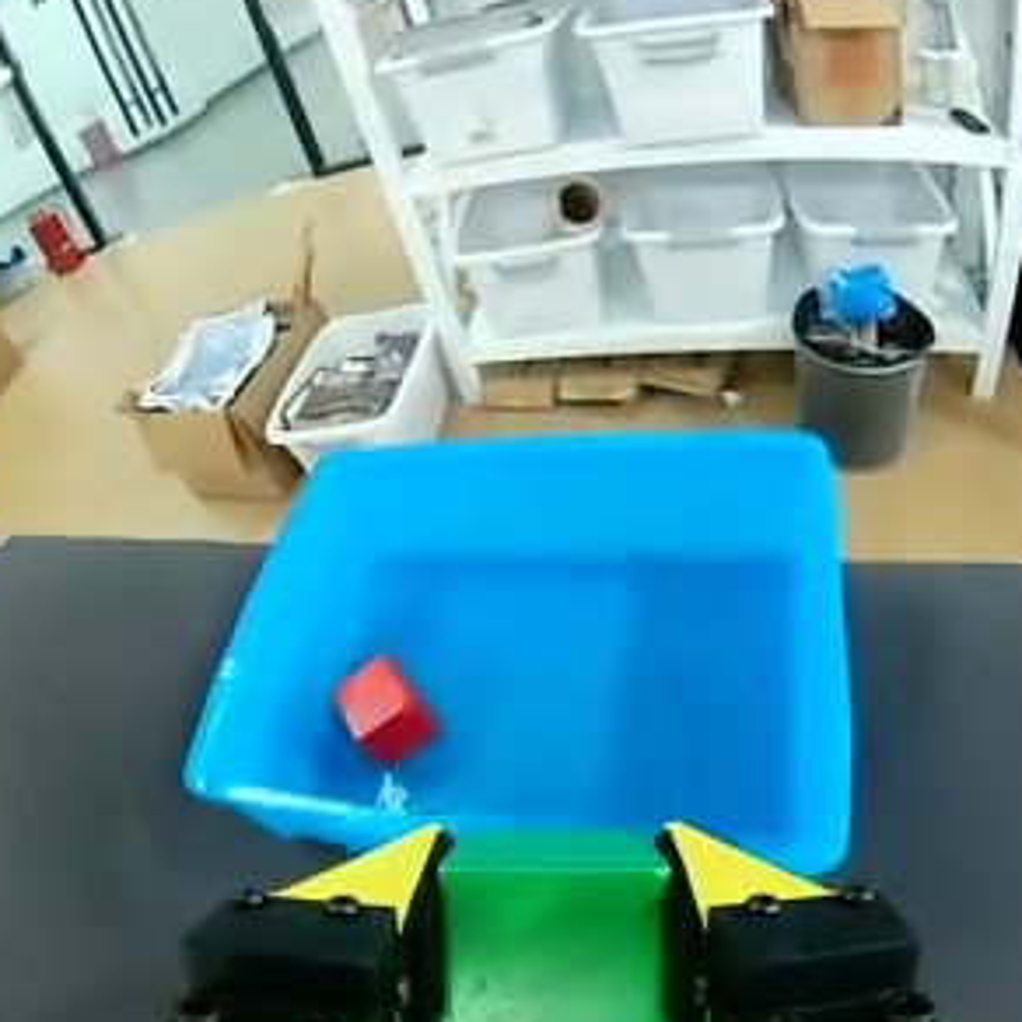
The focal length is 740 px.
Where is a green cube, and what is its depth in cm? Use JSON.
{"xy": [551, 960], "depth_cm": 9.1}
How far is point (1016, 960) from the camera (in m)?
0.20
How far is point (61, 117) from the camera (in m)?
2.49
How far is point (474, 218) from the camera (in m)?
1.42
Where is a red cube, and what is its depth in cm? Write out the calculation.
Position in the image: (386, 708)
Endpoints: (355, 674), (416, 755)
Span in the image = √((416 − 355)² + (755 − 674)²) = 101 px
Actual span ≈ 4.2 cm
Depth = focal length × actual span / span in the image = 740 × 4.2 / 101 = 30.8 cm
